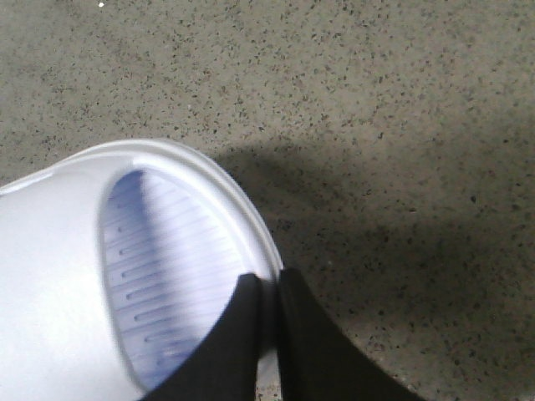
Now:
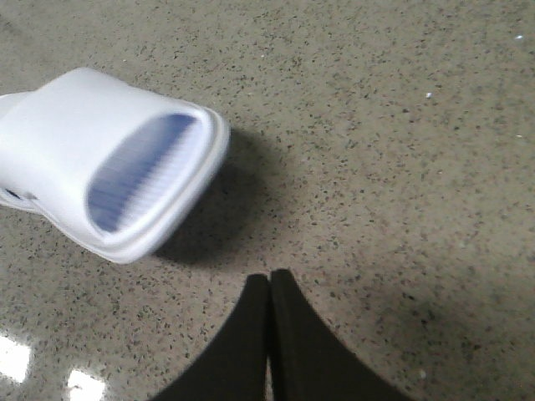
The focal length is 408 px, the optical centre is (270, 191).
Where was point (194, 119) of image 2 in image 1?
moved
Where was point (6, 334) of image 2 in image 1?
out of view
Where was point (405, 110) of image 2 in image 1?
[176, 127]
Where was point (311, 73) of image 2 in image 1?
[100, 116]
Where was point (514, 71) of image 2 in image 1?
[245, 62]
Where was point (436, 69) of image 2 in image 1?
[191, 80]
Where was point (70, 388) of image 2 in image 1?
out of view
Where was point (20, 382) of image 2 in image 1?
out of view
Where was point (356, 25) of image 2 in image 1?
[123, 56]
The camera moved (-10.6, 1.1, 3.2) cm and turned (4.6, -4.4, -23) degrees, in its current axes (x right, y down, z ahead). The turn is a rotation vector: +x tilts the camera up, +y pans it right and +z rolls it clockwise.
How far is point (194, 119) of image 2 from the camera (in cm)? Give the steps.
In image 1: it moved, so can't triangulate
Estimated depth ~ 20.8 cm
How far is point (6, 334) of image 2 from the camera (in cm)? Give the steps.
In image 1: out of view, so can't triangulate
Estimated depth ~ 27.5 cm
